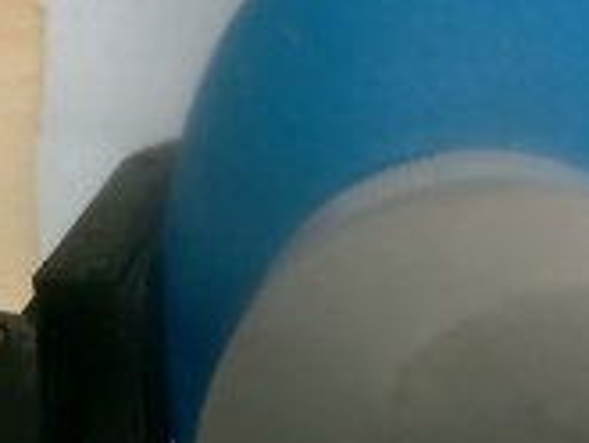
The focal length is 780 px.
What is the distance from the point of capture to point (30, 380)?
69 millimetres

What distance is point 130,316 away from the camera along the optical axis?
0.253 feet

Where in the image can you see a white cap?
(512, 387)

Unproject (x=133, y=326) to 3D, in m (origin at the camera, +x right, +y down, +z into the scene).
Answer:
(-0.015, 0.010, 0.078)

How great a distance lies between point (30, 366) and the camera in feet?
0.232

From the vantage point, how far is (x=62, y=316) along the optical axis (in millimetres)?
77

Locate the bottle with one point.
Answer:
[458,98]

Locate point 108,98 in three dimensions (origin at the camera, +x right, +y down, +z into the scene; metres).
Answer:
(-0.097, -0.065, 0.410)

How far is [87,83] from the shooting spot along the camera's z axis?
0.410 meters

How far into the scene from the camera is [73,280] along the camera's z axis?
0.251 ft

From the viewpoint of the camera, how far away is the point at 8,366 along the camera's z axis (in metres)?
0.071

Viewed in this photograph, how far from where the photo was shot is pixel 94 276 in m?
0.077
